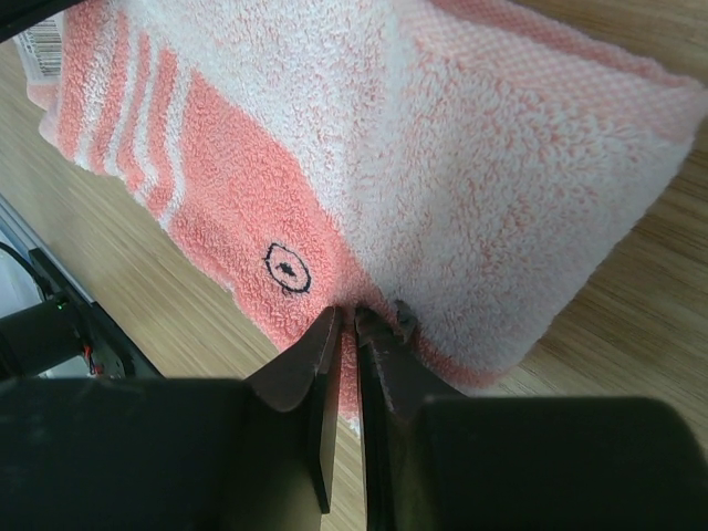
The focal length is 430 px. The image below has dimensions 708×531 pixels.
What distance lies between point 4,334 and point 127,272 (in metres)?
0.17

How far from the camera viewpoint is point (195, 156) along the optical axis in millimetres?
157

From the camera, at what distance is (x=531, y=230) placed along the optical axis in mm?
87

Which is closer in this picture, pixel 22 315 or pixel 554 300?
pixel 554 300

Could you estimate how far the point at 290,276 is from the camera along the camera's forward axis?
0.489ft

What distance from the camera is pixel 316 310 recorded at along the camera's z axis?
0.15 m

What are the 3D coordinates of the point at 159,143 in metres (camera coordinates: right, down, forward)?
(-0.076, -0.047, 0.168)

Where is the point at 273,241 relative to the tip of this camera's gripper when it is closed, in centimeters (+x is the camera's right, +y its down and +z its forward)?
(-2.5, -2.6, -0.2)

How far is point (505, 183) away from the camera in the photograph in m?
0.09

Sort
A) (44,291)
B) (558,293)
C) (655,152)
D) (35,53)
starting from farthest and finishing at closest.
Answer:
(44,291) > (35,53) > (558,293) > (655,152)

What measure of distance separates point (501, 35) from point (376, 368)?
0.226ft

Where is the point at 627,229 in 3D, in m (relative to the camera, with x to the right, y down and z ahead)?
(0.052, -0.007, 0.082)

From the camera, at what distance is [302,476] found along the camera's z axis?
0.194 ft

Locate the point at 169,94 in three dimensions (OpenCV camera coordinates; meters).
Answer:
(-0.066, -0.061, 0.153)

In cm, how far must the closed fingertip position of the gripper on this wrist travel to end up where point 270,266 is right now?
3.3

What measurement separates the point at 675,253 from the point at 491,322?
0.04 m

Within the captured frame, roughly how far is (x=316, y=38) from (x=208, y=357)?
0.710 ft

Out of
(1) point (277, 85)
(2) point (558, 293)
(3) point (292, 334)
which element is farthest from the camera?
(3) point (292, 334)

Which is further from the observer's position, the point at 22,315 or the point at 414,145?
the point at 22,315

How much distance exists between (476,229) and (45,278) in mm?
497

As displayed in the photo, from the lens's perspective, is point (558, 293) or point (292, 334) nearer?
point (558, 293)

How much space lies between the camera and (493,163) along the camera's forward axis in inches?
3.43

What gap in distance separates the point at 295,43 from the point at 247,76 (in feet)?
0.08

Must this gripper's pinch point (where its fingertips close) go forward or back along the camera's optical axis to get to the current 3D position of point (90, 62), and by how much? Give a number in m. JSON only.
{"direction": "forward", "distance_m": 0.027}

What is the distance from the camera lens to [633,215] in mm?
80

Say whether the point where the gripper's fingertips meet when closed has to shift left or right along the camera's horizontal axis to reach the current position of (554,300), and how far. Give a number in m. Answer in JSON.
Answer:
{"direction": "right", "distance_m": 0.046}

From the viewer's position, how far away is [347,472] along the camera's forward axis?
8.26 inches
